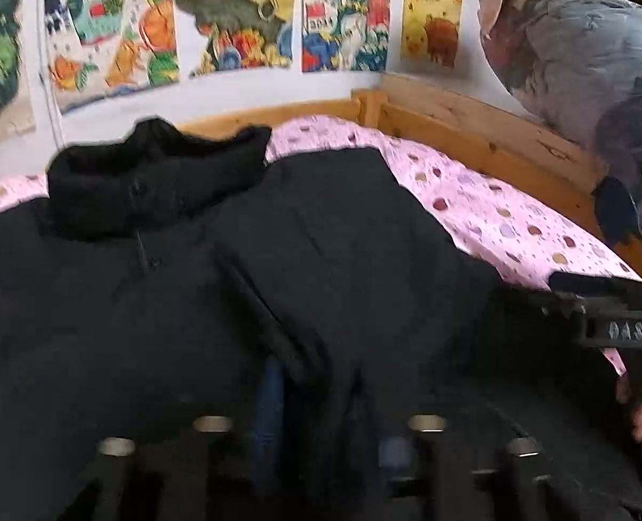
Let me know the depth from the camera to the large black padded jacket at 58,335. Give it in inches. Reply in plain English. Relative to the camera, the large black padded jacket at 58,335 sits at a depth of 6.7 in.
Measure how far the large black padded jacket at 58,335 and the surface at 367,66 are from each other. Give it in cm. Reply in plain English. The straight-line distance between the large black padded jacket at 58,335 and the surface at 367,66 is 85.9 cm.
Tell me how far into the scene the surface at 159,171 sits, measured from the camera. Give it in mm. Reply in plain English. Seen from the camera, the surface at 159,171 lies at a depth of 276 mm.
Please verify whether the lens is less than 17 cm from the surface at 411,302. no
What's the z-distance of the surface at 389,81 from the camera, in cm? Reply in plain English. The camera is separated from the surface at 389,81 by 71.9 cm.
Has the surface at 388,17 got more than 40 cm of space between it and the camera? yes
